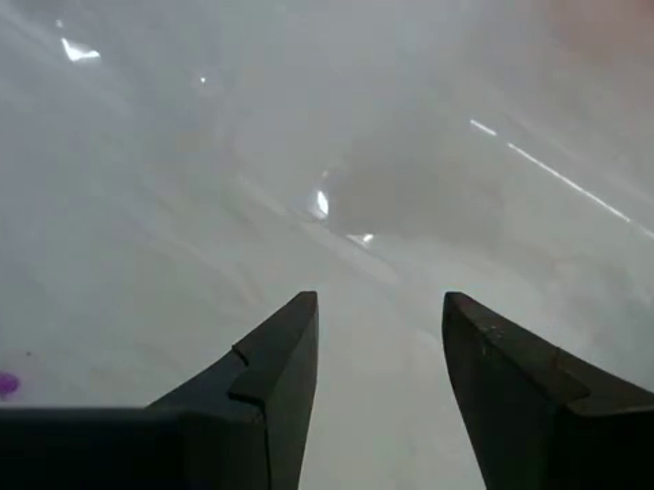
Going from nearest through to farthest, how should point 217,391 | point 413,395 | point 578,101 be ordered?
point 217,391, point 578,101, point 413,395

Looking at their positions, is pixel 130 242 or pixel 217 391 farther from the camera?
pixel 130 242

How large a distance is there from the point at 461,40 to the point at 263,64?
0.11m

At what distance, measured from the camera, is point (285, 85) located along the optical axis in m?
0.25

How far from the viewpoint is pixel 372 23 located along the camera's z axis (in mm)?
232

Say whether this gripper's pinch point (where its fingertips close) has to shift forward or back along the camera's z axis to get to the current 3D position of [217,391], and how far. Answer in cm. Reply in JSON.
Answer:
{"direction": "back", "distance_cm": 4.7}

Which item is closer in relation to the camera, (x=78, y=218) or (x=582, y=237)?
(x=582, y=237)

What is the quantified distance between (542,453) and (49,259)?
0.31 metres

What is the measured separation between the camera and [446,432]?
26.6 centimetres

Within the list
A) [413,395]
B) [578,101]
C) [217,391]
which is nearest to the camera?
[217,391]

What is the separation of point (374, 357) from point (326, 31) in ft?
0.61

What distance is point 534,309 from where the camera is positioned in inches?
9.60

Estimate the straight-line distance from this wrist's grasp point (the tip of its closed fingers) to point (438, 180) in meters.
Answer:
0.15

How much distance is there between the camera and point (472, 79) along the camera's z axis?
228mm

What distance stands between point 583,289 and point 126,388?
0.958ft

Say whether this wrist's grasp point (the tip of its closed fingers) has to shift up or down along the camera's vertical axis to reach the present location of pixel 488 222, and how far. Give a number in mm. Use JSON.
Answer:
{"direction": "up", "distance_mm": 30}

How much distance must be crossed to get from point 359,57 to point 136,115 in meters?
0.13

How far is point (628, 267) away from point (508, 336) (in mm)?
201

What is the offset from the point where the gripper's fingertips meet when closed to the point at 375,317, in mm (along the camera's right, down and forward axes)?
(13, 25, 152)

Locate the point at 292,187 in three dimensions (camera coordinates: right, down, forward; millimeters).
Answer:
(-19, -33, 255)

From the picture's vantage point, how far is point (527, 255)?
0.785 feet

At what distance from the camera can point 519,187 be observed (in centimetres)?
23.4

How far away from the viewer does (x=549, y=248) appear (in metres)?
0.24

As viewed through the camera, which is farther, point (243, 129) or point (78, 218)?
point (78, 218)

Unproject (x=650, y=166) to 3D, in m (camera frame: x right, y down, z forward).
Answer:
(0.169, -0.041, 0.221)

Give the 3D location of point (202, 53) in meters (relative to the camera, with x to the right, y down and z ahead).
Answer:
(-0.070, -0.108, 0.251)

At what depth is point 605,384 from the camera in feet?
0.20
